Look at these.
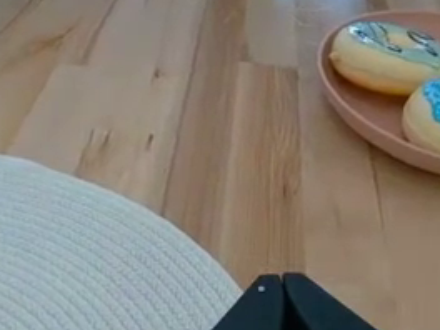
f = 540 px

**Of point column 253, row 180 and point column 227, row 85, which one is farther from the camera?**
Point column 227, row 85.

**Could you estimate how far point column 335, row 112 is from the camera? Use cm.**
37.3 cm.

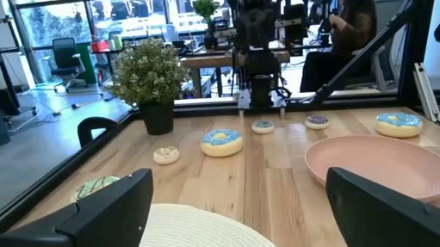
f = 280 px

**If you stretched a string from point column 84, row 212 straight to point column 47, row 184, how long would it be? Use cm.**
47.4 cm.

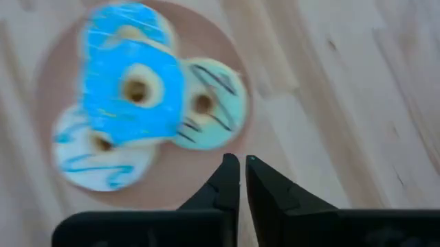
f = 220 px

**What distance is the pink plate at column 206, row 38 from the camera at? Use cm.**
22.4 cm.

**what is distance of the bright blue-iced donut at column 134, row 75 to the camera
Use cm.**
15.7 cm.

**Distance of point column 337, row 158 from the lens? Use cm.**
23.4 cm.

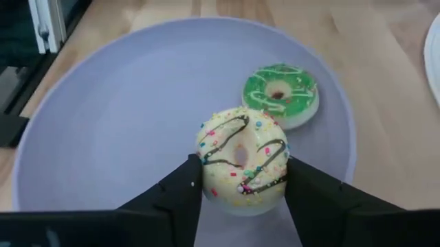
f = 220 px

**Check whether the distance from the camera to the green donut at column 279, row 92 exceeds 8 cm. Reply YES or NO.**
YES.

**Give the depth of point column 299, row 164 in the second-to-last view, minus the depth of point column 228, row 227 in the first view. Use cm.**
-5.5 cm.

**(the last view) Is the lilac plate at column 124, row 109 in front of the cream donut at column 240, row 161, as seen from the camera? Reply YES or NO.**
NO.

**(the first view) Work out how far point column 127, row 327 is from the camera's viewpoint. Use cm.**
23.2 cm.

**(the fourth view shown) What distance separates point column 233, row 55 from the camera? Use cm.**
17.2 cm.

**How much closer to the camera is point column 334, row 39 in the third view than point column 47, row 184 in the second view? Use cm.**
20.9 cm.

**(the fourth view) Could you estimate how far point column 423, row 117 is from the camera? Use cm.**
14.6 cm.

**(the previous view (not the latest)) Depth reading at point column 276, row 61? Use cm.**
23.8 cm.

